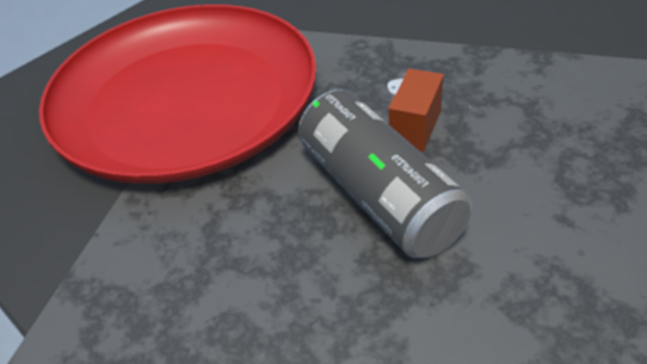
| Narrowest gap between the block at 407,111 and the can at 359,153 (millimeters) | 10 |
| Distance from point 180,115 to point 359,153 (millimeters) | 190 |
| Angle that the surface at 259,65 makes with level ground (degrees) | 0 |
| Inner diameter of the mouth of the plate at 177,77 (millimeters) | 229 |
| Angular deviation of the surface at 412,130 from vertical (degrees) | 0 |
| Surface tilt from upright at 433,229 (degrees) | 0 |
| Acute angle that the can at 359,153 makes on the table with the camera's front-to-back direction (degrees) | 28 |
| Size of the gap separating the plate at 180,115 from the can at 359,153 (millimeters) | 14 |
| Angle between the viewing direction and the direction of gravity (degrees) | 45 |
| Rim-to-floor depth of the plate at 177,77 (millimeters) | 24 |
